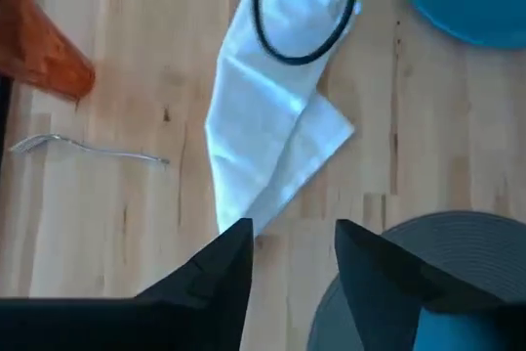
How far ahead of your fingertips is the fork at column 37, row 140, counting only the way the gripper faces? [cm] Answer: about 29.2 cm
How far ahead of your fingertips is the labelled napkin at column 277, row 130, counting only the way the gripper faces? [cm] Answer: about 29.7 cm
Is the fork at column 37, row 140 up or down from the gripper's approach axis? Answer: down
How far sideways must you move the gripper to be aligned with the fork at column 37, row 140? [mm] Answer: left by 299 mm
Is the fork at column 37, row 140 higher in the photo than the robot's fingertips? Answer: yes
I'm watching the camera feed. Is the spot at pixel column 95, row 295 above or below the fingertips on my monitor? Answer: below
